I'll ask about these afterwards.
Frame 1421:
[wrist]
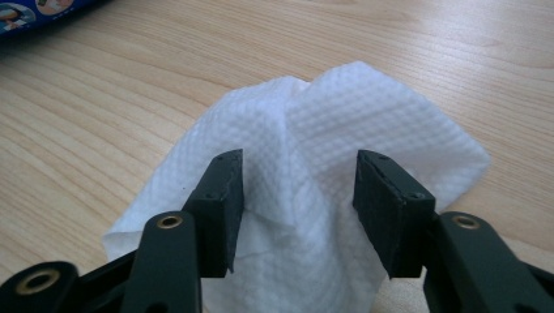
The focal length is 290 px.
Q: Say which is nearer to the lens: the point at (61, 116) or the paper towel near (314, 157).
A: That's the paper towel near (314, 157).
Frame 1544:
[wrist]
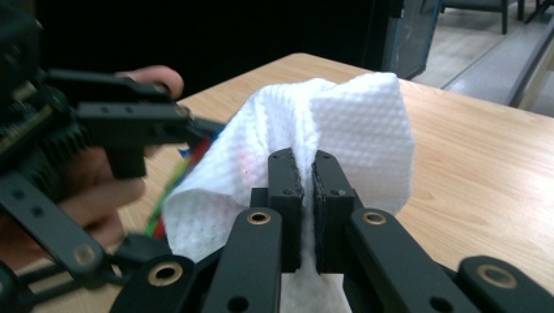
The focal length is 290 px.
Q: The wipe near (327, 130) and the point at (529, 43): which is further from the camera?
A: The point at (529, 43) is farther.
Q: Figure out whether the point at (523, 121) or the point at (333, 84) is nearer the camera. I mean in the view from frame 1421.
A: Going with the point at (333, 84).
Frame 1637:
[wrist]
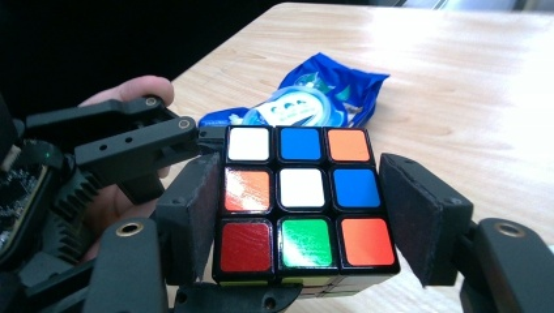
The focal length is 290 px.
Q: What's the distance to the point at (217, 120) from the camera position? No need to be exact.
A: Roughly 12 inches from the viewpoint.
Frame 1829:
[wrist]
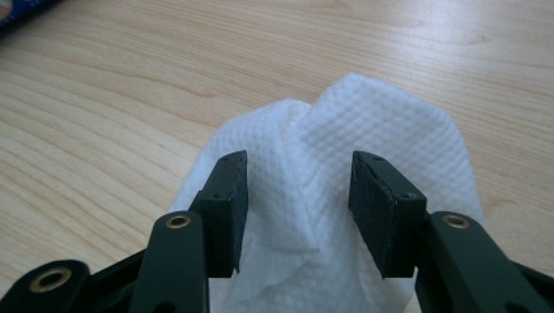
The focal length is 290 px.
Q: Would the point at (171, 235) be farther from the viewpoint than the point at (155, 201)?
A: Nope
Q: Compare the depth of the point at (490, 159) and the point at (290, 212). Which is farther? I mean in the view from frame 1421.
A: The point at (490, 159).
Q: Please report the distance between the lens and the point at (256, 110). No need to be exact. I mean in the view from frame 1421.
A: It's about 4 inches away.
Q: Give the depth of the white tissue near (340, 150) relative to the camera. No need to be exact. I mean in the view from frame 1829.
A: Approximately 4 inches.
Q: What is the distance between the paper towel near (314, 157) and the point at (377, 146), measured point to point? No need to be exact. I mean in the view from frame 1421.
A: Around 1 inch, point to point.
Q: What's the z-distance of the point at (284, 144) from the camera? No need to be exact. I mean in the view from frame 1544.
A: The depth is 4 inches.
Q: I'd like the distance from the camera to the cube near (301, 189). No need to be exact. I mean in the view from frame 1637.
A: Close to 4 inches.
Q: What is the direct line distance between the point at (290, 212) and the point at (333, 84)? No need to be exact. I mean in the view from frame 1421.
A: 2 inches
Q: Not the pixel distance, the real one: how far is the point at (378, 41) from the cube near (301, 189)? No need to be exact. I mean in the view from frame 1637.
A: Just about 16 inches.
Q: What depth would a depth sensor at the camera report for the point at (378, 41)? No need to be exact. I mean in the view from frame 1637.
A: Its depth is about 16 inches.
